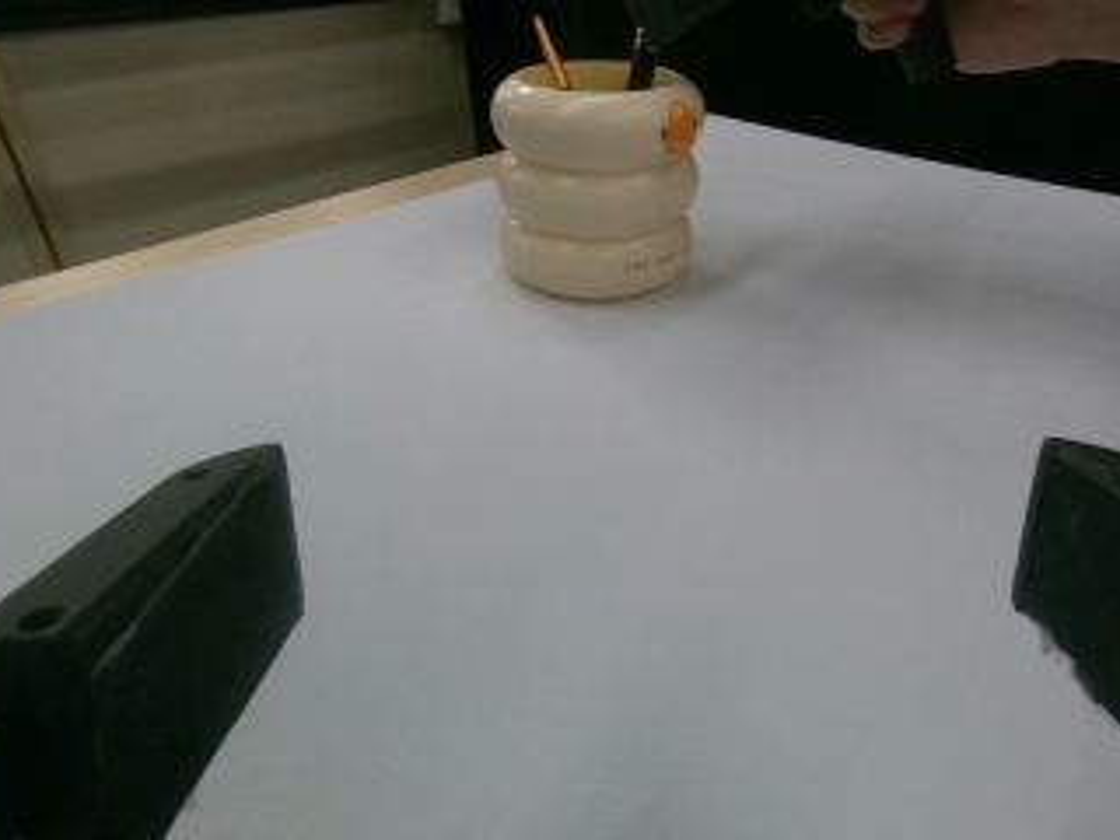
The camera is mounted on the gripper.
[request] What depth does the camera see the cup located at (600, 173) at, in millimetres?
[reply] Somewhere near 345 millimetres.
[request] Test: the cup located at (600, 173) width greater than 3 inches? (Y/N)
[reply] Y.
